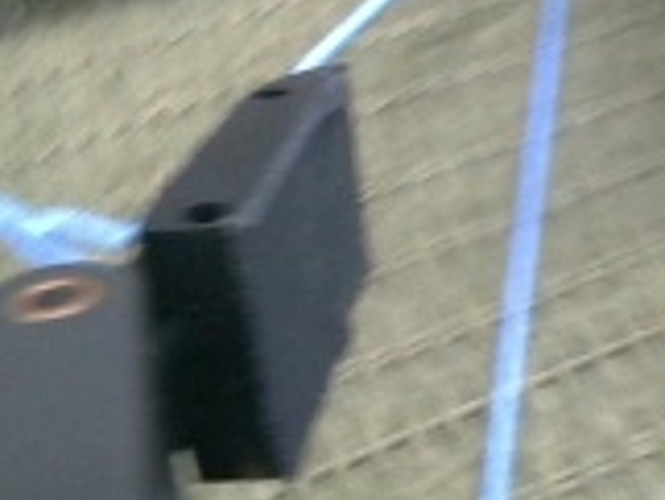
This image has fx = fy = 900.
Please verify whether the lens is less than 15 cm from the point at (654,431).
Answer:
No
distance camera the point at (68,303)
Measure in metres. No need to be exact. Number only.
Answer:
0.08
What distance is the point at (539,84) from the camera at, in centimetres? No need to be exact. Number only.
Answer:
27
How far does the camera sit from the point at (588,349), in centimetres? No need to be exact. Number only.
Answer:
23
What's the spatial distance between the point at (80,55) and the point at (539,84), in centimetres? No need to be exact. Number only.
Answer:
14
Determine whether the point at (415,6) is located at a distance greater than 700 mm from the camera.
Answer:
No
